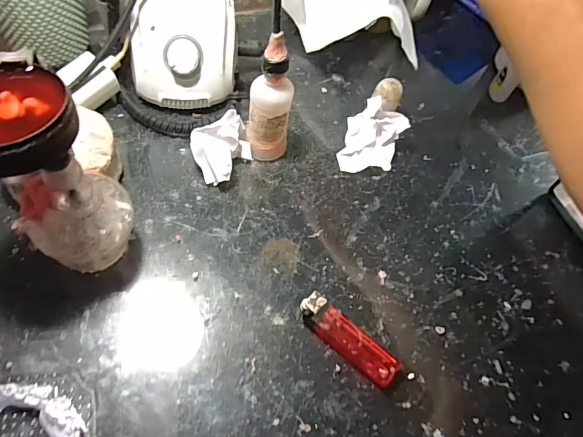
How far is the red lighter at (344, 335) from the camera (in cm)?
31.6
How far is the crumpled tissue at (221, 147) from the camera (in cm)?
38.8
